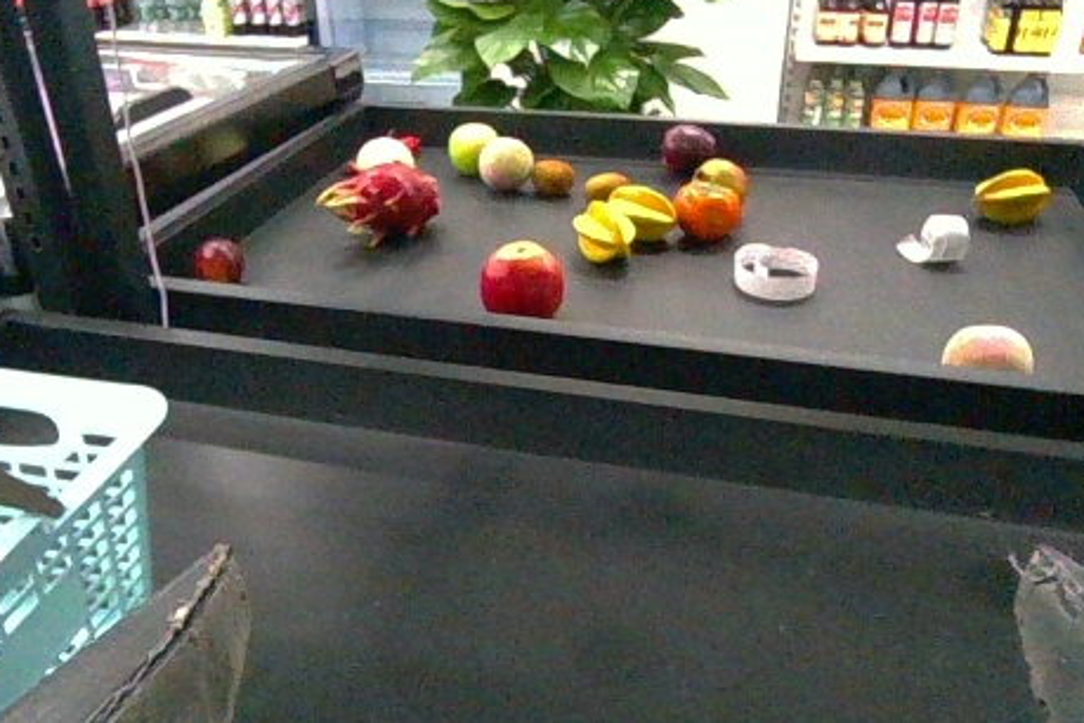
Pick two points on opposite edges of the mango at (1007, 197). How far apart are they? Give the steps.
Real span ≈ 9.3 cm
Edges: (974, 197), (1049, 197)
Apparent span = 1049 − 974 = 75 px
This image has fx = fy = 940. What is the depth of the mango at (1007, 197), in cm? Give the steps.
Distance = focal length × real span / apparent span = 940 × 9.3 / 75 = 116.6 cm
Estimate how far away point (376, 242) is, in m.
1.220
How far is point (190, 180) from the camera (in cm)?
122.4
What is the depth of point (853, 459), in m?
0.749
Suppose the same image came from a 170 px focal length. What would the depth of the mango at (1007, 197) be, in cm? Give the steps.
Distance = focal length × real span / apparent span = 170 × 9.3 / 75 = 21.1 cm
